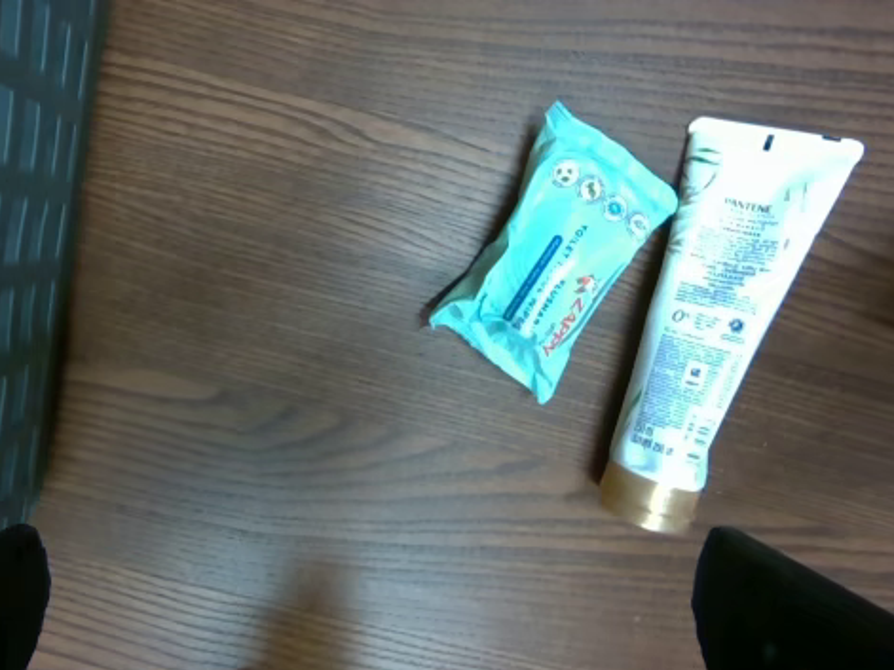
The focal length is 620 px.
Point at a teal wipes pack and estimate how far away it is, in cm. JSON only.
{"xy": [596, 202], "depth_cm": 30.3}
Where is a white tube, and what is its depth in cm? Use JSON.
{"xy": [765, 173], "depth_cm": 31.7}
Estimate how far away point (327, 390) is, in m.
0.35
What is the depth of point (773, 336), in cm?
34.3
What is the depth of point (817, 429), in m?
0.35
